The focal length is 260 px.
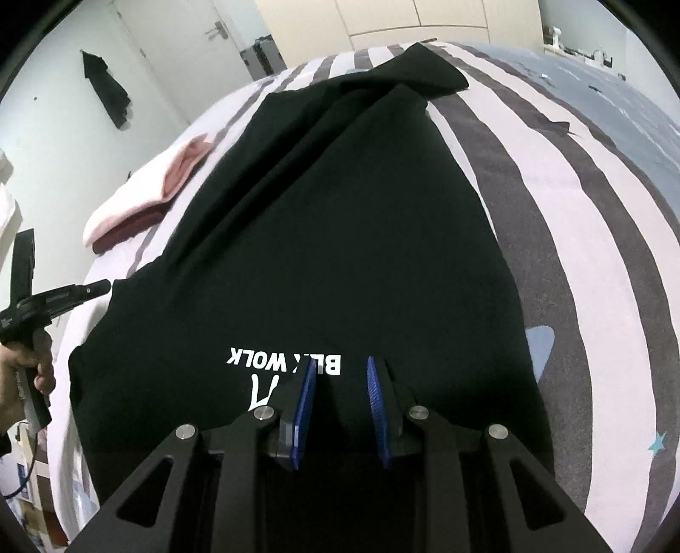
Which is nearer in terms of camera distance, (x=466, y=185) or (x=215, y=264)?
(x=466, y=185)

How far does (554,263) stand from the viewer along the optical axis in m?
0.110

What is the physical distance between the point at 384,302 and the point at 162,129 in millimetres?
2512

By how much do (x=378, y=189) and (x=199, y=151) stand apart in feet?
1.166

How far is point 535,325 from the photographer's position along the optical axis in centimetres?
10.1

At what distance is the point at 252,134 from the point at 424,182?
0.924 feet

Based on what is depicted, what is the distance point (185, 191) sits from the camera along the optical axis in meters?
0.301

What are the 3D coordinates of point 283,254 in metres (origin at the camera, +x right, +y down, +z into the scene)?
(-0.035, -0.025, 0.160)

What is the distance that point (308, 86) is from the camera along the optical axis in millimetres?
376

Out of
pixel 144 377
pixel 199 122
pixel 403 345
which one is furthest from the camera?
pixel 199 122

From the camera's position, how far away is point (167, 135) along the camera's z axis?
1.601 m

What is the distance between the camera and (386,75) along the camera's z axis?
0.225 metres

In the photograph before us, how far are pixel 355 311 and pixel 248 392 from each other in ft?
0.221

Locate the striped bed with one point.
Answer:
(595,255)

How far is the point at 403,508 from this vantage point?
76 millimetres

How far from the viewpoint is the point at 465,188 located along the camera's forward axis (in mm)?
142

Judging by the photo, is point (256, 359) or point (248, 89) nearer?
point (256, 359)

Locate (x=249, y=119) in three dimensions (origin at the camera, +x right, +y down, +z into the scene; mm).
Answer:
(-170, -328, 394)
